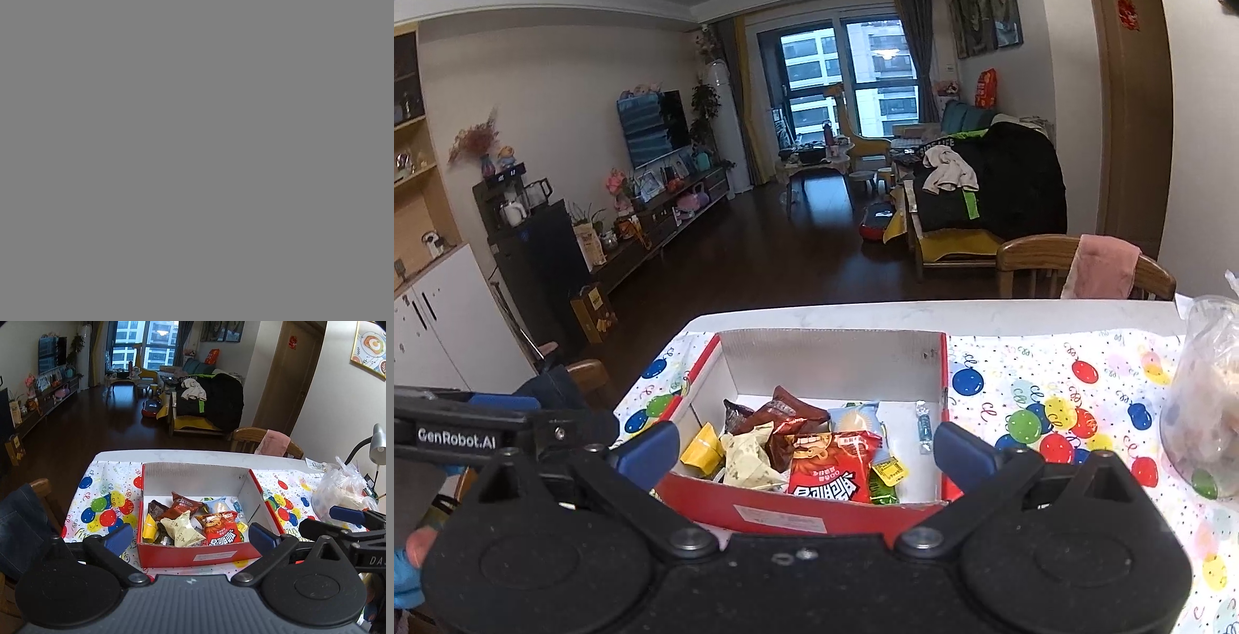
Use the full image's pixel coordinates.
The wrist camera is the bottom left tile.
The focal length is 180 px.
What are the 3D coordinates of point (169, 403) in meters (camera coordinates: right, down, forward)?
(-0.252, -0.911, 1.960)

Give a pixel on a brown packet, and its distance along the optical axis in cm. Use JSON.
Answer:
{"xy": [184, 506], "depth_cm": 40.2}

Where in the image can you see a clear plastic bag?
[343, 487]

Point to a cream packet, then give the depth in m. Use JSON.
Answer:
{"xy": [182, 529], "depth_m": 0.337}

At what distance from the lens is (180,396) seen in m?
1.755

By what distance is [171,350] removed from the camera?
3776mm

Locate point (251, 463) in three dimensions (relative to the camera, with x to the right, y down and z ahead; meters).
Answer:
(0.241, -0.073, 0.688)

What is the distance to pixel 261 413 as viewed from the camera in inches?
88.02

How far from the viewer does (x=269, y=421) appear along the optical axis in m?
2.368

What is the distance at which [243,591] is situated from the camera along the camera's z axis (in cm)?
5.2

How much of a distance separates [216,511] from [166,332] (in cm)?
492.0

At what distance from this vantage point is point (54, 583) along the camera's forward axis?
0.045 m

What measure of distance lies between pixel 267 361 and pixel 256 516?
2.140m

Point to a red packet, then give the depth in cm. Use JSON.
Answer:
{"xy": [221, 529], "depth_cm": 36.8}

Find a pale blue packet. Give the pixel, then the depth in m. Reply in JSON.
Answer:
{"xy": [217, 504], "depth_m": 0.425}

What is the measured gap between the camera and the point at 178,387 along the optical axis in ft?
6.292

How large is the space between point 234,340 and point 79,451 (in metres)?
2.509

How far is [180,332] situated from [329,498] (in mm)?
4763

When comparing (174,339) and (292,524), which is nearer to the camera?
(292,524)

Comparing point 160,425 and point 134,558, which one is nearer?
point 134,558

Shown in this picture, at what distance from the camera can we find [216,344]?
249.9cm

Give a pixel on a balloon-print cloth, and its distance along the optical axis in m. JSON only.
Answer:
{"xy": [104, 511], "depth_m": 0.409}

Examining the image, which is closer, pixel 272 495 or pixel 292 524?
pixel 292 524
